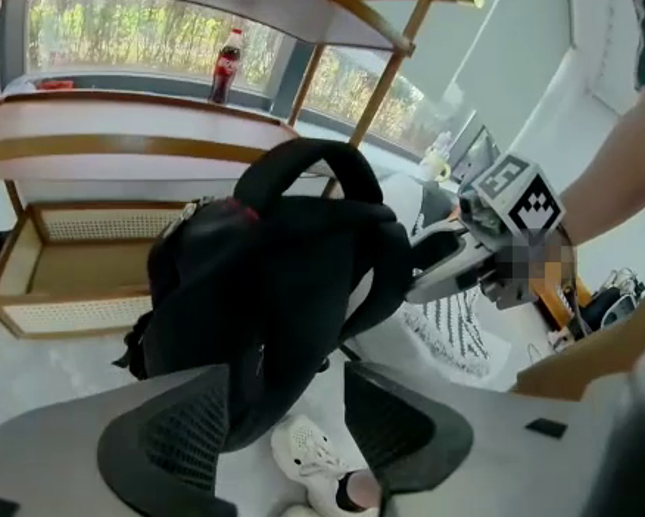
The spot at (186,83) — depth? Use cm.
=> Approx. 56.5 cm.
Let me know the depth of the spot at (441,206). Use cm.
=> Approx. 112.2 cm.
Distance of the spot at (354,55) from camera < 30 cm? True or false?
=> False.
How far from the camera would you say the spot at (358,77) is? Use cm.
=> Approx. 91.0 cm.
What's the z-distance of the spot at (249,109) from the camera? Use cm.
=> Approx. 70.2 cm.
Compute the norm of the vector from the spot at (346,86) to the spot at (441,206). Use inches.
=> Approx. 30.2 in.
